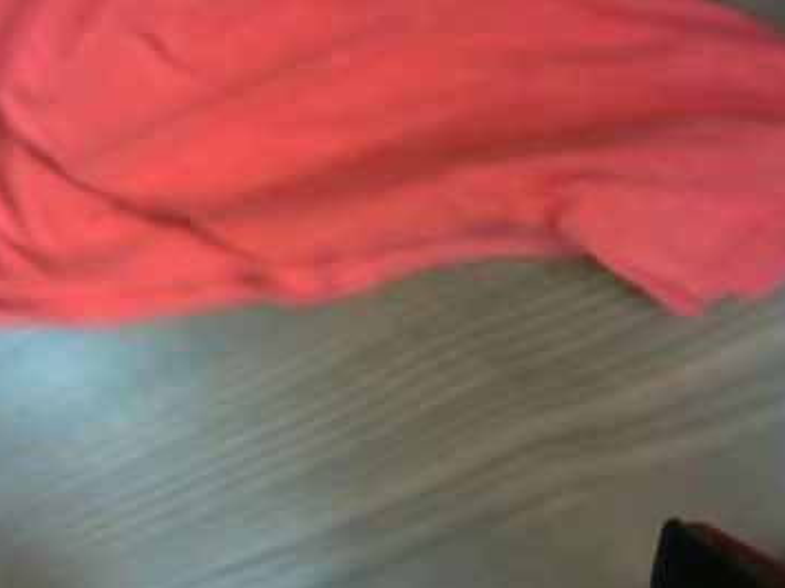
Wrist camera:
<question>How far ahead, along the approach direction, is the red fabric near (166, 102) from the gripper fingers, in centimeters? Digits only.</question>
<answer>32.3</answer>
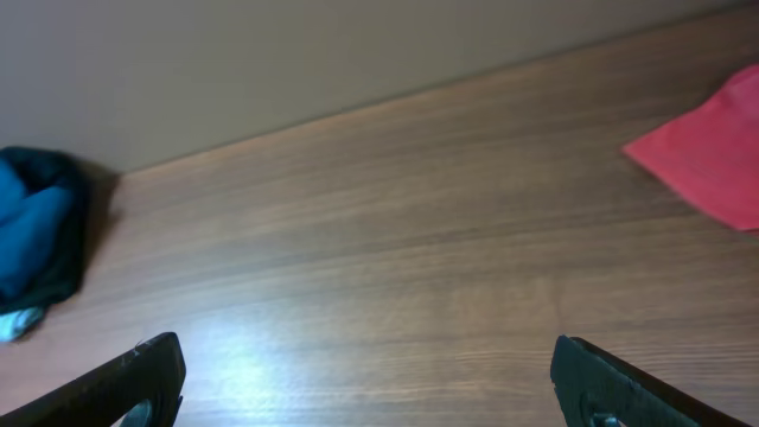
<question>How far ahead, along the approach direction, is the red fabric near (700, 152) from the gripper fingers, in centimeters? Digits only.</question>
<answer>28.4</answer>
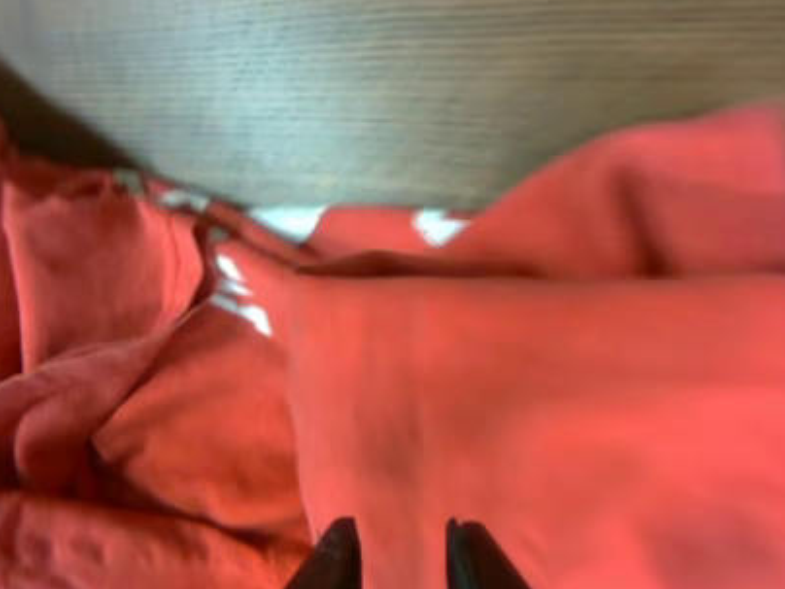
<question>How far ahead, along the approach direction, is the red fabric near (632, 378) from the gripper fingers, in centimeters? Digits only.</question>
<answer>5.8</answer>
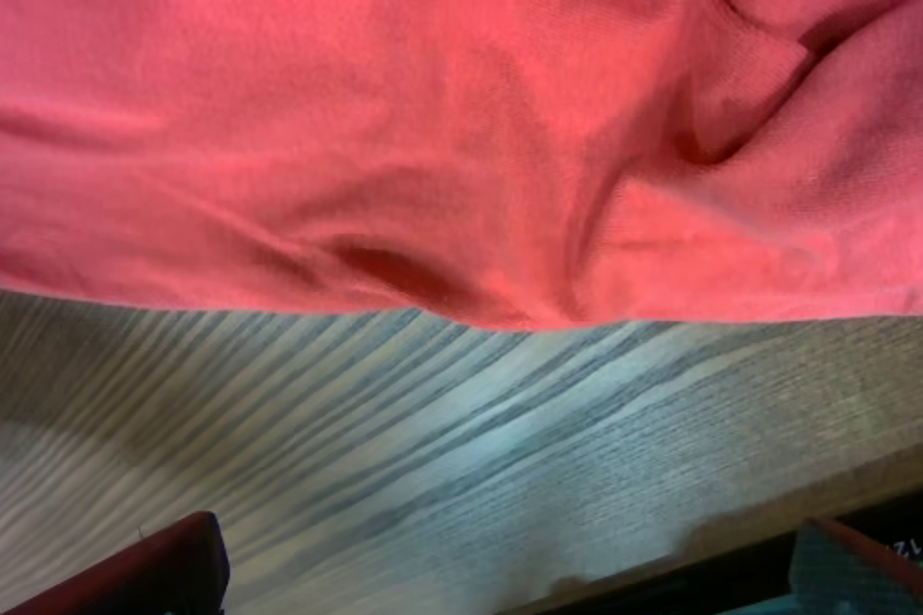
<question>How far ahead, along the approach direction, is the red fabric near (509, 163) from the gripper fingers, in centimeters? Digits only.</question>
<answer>9.7</answer>
